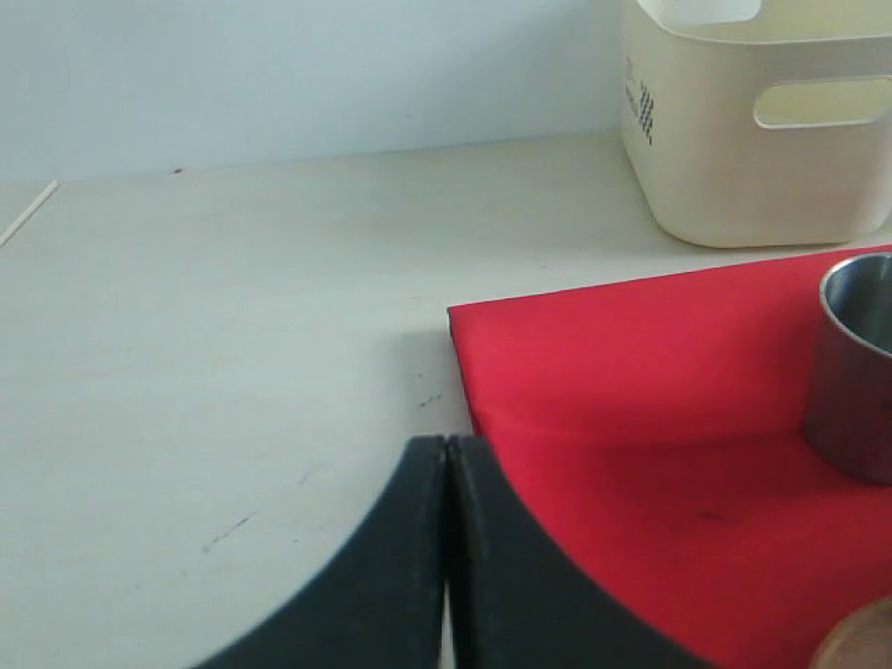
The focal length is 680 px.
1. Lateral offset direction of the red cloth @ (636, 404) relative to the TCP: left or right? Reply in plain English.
The red cloth @ (636, 404) lies to the gripper's right.
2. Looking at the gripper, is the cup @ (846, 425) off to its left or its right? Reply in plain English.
To center on the cup @ (846, 425), the arm must translate right.
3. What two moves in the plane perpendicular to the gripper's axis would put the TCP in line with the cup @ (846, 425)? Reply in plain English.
Aligning the claw with the cup @ (846, 425) in the gripper's frame takes 0.172 m right and 0.082 m down.
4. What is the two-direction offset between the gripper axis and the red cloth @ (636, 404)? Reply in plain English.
The sideways and vertical offset from the gripper's axis to the red cloth @ (636, 404) is 0.096 m right and 0.099 m down.
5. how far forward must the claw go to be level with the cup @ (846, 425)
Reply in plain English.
To be level with the cup @ (846, 425), the gripper must still advance 0.160 m.
